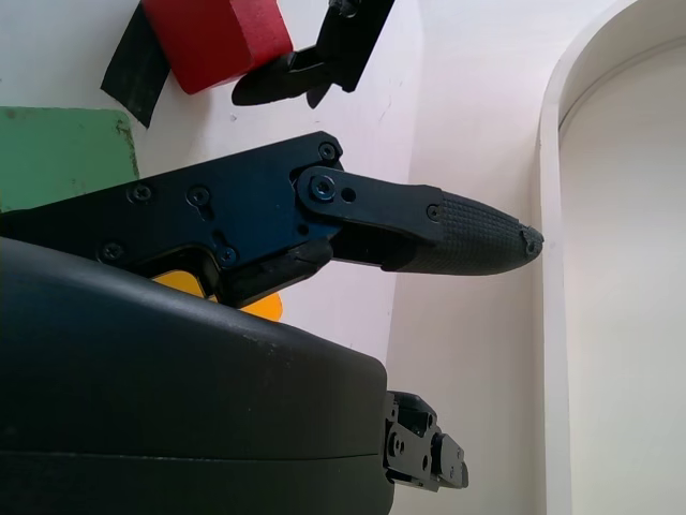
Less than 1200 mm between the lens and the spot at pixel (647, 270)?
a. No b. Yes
b.
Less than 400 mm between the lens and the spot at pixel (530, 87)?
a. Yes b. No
b.
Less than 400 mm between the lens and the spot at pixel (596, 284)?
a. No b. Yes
a.
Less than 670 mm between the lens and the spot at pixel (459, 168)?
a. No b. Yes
a.
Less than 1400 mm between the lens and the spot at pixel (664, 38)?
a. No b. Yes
b.
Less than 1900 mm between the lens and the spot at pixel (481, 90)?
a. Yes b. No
a.
